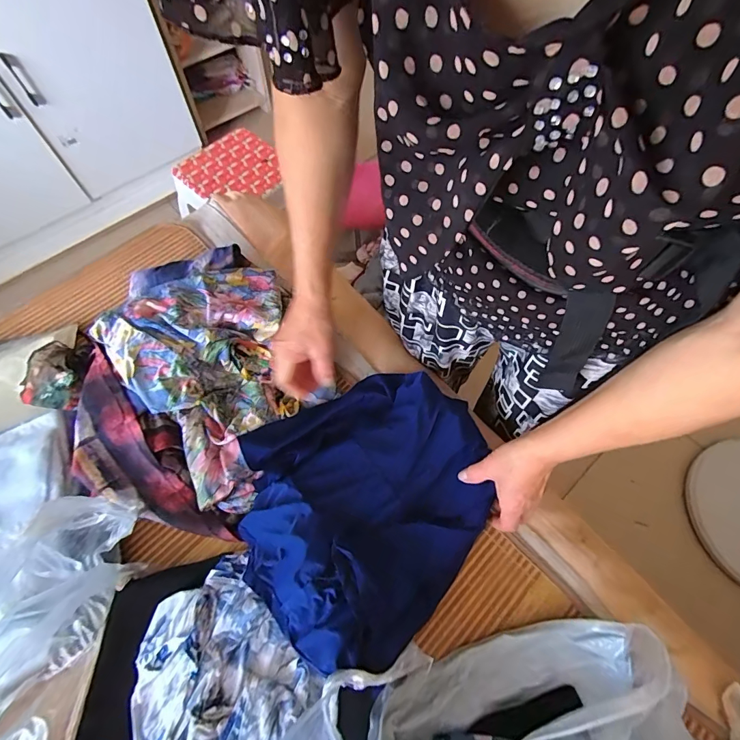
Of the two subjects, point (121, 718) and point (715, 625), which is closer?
point (121, 718)

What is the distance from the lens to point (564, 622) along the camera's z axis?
1.409 ft

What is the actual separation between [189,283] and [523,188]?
46.9 cm

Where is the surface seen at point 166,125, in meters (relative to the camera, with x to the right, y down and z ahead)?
(-0.701, -0.843, 1.390)

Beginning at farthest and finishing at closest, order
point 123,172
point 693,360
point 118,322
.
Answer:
point 123,172
point 118,322
point 693,360

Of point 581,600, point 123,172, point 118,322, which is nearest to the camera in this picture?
point 581,600

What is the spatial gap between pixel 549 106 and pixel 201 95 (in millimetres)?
1712

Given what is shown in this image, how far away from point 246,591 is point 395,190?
0.415 m

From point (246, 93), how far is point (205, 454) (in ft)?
5.101

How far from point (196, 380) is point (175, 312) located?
9.3cm

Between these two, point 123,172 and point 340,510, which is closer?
point 340,510

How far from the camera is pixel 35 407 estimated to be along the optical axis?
1.659 feet

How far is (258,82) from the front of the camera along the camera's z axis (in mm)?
1510

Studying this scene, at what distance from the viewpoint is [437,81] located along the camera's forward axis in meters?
0.170

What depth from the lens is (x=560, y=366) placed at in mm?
344

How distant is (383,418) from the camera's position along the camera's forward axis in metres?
0.522

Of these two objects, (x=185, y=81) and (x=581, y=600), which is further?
(x=185, y=81)

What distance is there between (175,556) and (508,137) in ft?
1.680

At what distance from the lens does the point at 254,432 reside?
46.4 centimetres

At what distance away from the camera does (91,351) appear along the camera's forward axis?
530 mm

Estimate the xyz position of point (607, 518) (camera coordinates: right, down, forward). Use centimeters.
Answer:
(60.2, 37.7, 102.2)

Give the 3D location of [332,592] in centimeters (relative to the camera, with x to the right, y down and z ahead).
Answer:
(-3.7, 22.3, 40.4)

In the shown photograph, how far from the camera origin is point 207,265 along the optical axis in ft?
1.848
